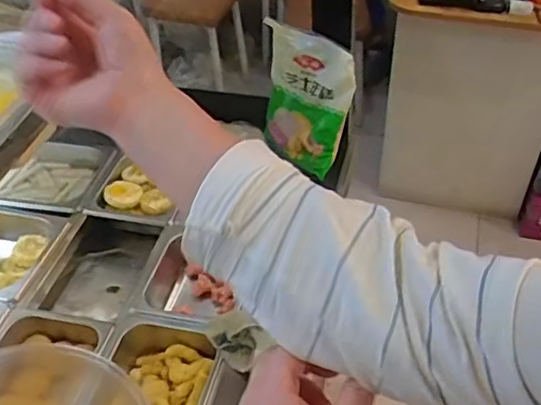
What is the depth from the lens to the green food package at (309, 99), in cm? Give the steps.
Edge pixels: (309, 33), (309, 177)
Real size parallel to the image plane ≈ 24.2 cm
Size in pixels = 177 - 33 = 144 px
Focal length ≈ 600 px
Depth = focal length * real size / size in pixels = 600 * 24.2 / 144 = 100.8 cm
